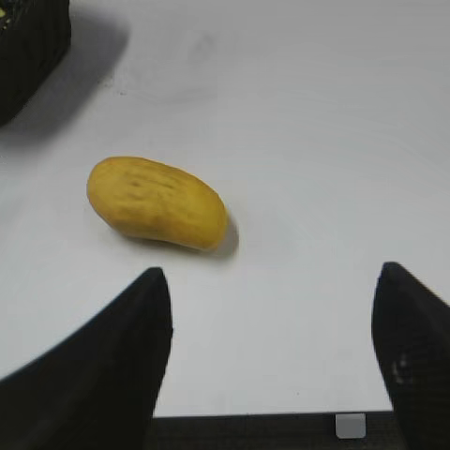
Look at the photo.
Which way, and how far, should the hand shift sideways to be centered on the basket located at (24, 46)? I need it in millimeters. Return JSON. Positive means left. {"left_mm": 204}
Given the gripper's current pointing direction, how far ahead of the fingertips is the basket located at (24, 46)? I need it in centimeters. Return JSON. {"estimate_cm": 31.8}
